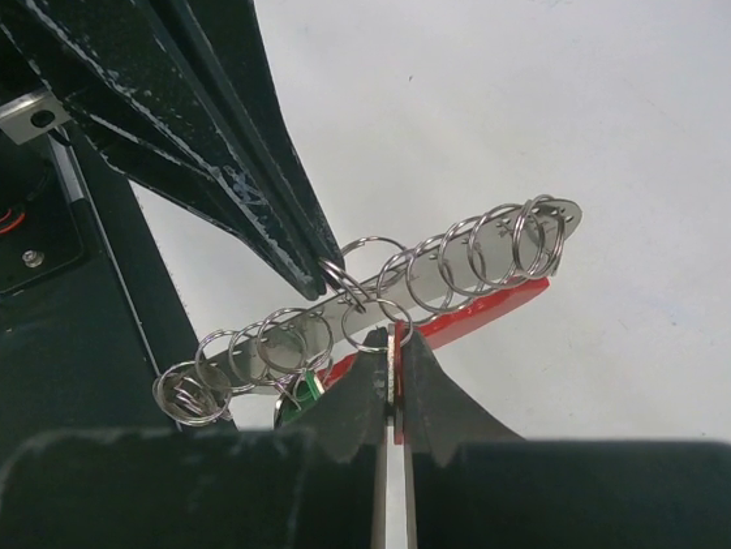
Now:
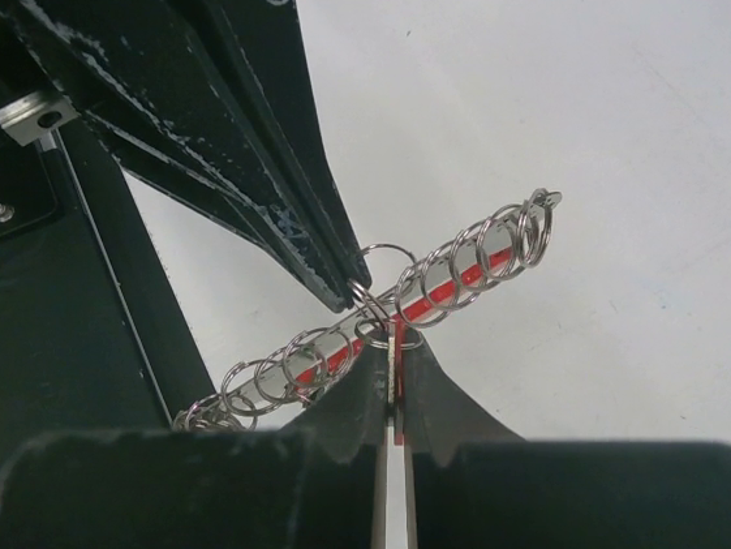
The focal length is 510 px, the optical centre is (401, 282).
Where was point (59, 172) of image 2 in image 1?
[85, 220]
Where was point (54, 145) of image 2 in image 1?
[80, 191]
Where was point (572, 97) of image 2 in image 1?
[570, 127]
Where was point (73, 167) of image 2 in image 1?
[98, 215]
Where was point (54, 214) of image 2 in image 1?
[80, 258]
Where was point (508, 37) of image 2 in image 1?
[505, 76]
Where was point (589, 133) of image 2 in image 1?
[589, 160]
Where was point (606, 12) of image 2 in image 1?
[597, 48]
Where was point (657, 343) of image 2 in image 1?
[670, 359]
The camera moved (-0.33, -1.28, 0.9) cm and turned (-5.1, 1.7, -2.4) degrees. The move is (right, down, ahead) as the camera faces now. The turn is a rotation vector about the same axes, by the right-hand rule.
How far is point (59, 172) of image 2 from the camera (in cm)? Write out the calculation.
Match in image 1: (85, 220)
Lens distortion: small
Corrected for the turn = (85, 220) rotated by (5.1, -1.7, 2.4) degrees = (62, 158)
Parallax in y = 158 - 172 = -14 px
Pixels from centre = 158 - 282 = -124 px
Depth = (focal length * move down - pixels from centre * move ahead) / parallax = (510 * (-1.28) - (-124) * 0.9) / (-14) = (-652.8 - (-111.6)) / (-14) = -541.2 / (-14) = 38.7 cm
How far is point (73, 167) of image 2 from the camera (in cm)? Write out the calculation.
Match in image 1: (98, 215)
Lens distortion: small
Corrected for the turn = (98, 215) rotated by (5.1, -1.7, 2.4) degrees = (76, 153)
Parallax in y = 153 - 167 = -14 px
Pixels from centre = 153 - 282 = -129 px
Depth = (focal length * move down - pixels from centre * move ahead) / parallax = (510 * (-1.28) - (-129) * 0.9) / (-14) = (-652.8 - (-116.1)) / (-14) = -536.7 / (-14) = 38.3 cm
